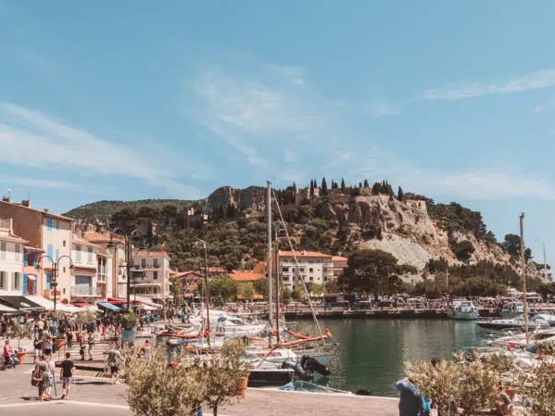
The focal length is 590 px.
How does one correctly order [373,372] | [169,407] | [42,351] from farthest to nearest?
[373,372] → [42,351] → [169,407]

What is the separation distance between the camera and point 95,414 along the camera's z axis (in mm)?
15462

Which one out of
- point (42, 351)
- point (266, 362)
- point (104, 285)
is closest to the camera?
point (42, 351)

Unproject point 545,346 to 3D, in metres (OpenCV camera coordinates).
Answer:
(3.75, 1.99, 8.76)

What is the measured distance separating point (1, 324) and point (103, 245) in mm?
29770

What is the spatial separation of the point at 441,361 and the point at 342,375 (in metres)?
34.3

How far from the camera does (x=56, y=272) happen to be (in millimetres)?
54966

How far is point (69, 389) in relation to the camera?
733 inches

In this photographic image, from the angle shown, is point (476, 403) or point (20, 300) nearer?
point (476, 403)

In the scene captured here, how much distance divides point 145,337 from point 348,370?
52.4 feet

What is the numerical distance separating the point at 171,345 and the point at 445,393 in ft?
96.6

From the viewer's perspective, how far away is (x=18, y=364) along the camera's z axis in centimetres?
2616

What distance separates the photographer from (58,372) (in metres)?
24.3

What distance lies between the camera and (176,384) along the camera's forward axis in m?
6.67

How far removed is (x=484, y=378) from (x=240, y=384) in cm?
395

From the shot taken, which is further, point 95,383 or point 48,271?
point 48,271

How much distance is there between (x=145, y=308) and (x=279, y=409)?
62.3 m

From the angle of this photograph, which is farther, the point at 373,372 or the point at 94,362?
the point at 373,372

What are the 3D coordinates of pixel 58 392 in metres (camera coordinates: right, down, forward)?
(-7.68, 6.50, 19.64)

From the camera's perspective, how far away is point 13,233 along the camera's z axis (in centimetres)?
5442

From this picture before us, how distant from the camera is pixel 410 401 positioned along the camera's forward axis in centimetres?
1094

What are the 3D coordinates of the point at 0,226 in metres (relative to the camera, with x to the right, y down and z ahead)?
(-25.16, 1.67, 50.83)

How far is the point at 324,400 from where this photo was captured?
721 inches
